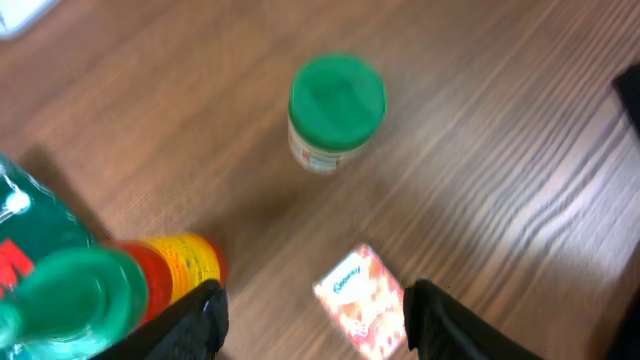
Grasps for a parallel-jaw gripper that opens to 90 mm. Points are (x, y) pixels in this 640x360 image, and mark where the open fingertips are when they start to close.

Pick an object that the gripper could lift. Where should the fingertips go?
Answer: [[277, 99], [387, 135]]

